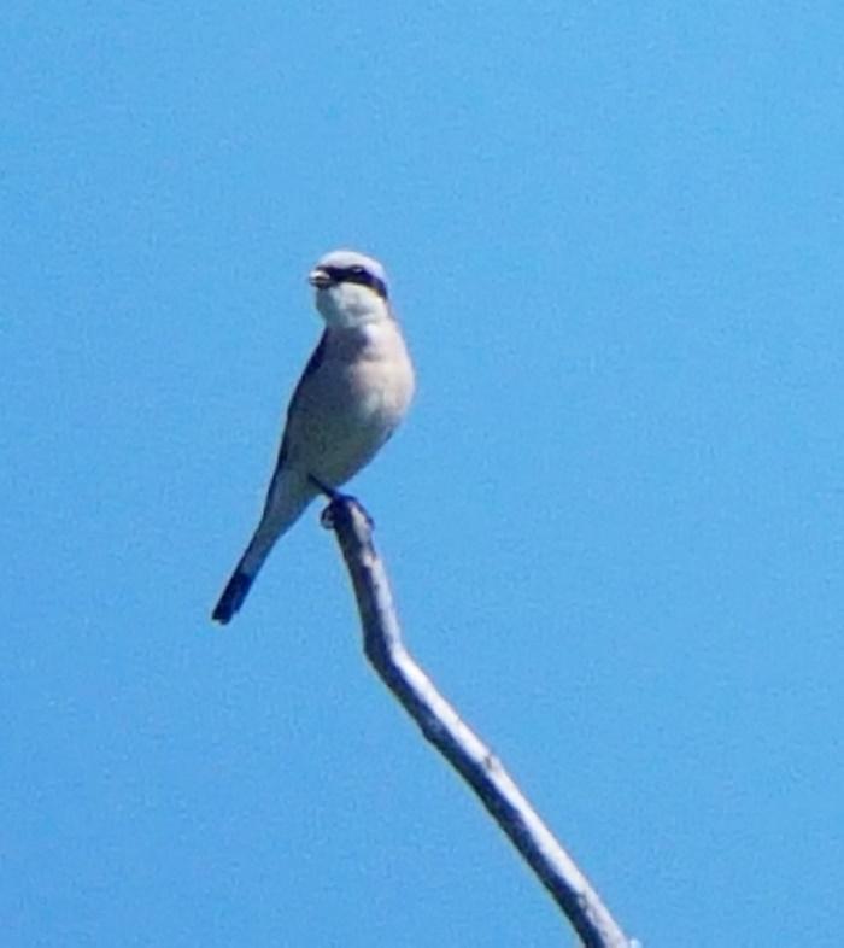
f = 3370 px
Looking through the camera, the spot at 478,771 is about 3.7 feet away.
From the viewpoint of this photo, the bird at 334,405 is 4.6 feet away.
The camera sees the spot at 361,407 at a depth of 4.6 feet.
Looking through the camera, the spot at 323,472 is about 4.7 feet away.
